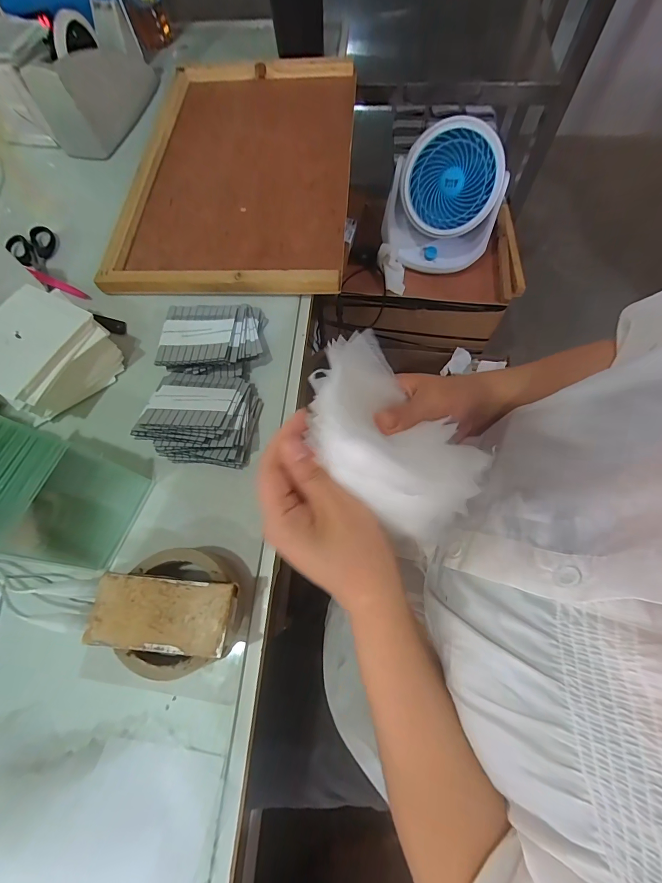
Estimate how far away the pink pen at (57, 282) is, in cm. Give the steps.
Edges: (27, 271), (90, 298)
Actual span across the line of sight ≈ 8.7 cm
Span in pixels = √((90 - 27)² + (298 - 271)²) = 69 px
Focal length ≈ 360 px
Distance = focal length · actual span / span in pixels = 360 · 8.7 / 69 = 45.4 cm
